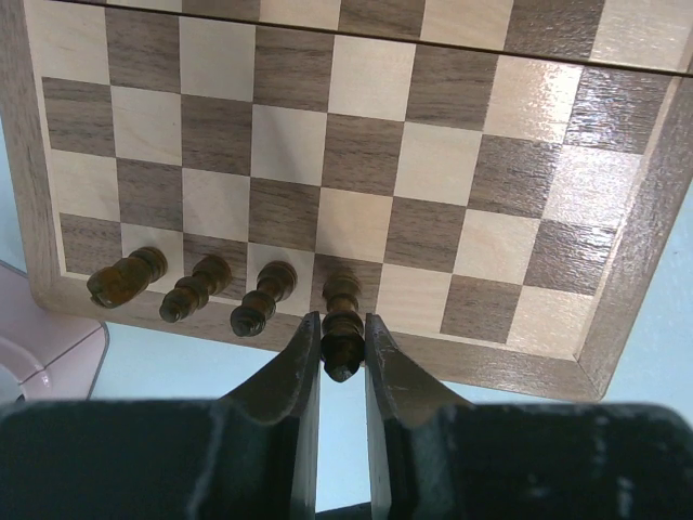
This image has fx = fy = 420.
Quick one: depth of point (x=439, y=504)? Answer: 3.6 cm
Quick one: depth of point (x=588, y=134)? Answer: 15.8 cm
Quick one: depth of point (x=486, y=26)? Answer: 15.0 cm
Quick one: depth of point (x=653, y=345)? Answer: 21.0 cm
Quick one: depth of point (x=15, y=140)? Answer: 18.5 cm
